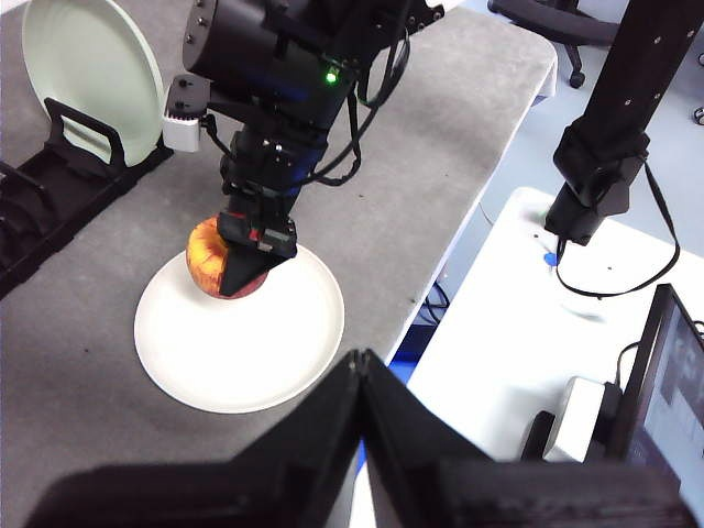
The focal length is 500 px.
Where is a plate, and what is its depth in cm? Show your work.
Position in the image: (243, 354)
Edge pixels: (134, 337), (343, 325)
Apparent size = √((343 − 134)² + (337 − 325)²) = 209 px
True size ≈ 20.2 cm
Distance from the camera = focal length × true size ÷ apparent size = 500 × 20.2 ÷ 209 = 48.3 cm
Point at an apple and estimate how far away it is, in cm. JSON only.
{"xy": [206, 250], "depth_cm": 44.4}
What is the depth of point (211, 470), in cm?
5.7
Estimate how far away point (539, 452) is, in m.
0.470
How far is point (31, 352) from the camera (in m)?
0.482
